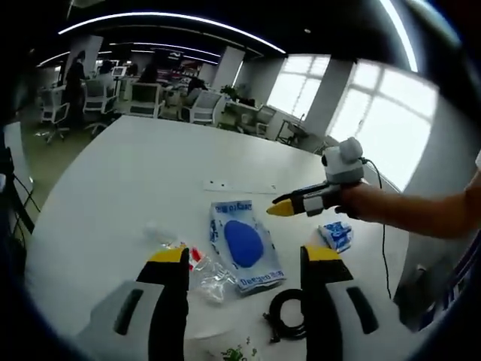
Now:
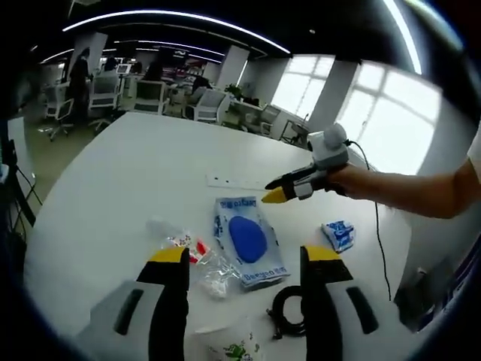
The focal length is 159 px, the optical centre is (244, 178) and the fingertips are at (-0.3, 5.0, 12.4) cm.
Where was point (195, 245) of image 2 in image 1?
[191, 252]
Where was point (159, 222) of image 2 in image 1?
[155, 228]
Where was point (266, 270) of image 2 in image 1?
[262, 275]
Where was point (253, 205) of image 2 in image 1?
[249, 209]
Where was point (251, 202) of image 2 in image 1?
[246, 206]
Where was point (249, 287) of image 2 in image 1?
[246, 292]
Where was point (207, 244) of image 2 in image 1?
[202, 250]
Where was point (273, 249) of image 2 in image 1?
[270, 253]
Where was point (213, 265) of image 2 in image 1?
[208, 271]
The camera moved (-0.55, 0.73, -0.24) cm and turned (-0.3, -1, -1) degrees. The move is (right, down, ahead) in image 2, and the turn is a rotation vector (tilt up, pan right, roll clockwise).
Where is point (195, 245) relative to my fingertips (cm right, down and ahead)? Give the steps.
Match in image 1: (191, 252)
Lens distortion: too large to triangulate
Depth by eye ~ 20.5 cm
Right of the camera ~ -7.0 cm
Down from the camera ~ 9.6 cm
Offset = (right, down, depth) - fingertips = (-7.0, 9.6, 20.5) - (-0.3, 5.0, 12.4) = (-6.7, 4.6, 8.1) cm
Between the fingers? no
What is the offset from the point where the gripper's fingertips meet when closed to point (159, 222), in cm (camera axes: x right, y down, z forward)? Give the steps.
Match in image 1: (155, 228)
Lens distortion: too large to triangulate
Depth by eye ~ 22.7 cm
Right of the camera ~ -14.0 cm
Down from the camera ~ 7.3 cm
Offset = (right, down, depth) - fingertips = (-14.0, 7.3, 22.7) - (-0.3, 5.0, 12.4) = (-13.7, 2.3, 10.3) cm
Between the fingers? no
